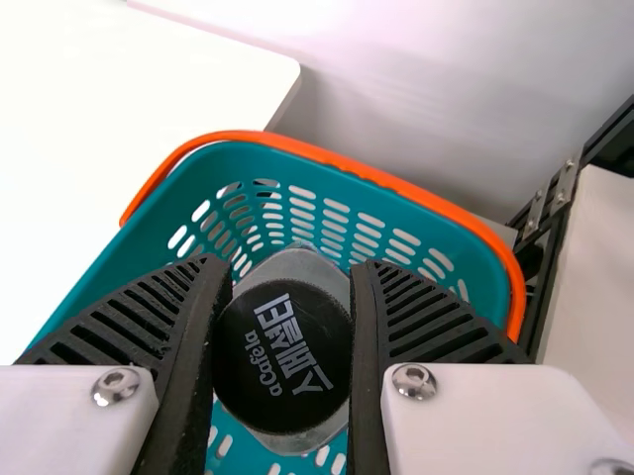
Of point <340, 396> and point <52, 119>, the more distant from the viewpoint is point <52, 119>.
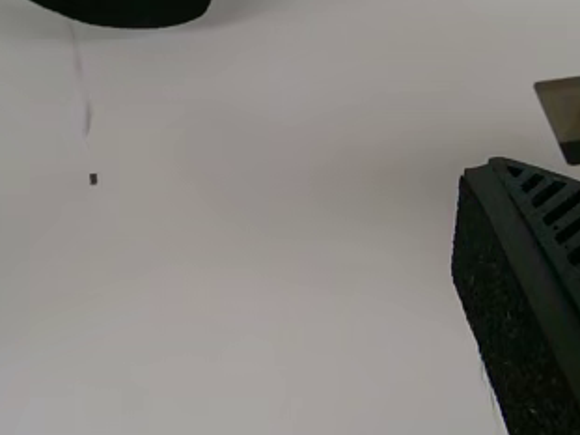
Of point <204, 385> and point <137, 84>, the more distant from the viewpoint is point <137, 84>.
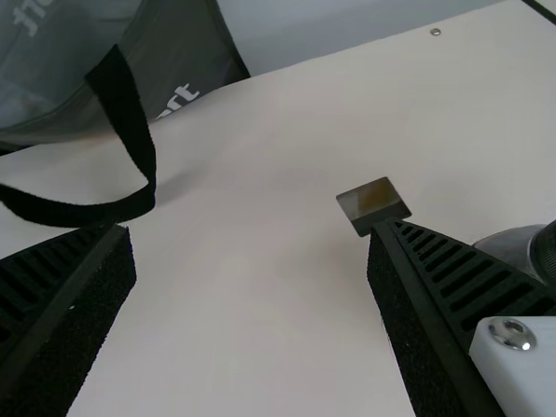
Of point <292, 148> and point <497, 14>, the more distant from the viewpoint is point <497, 14>.
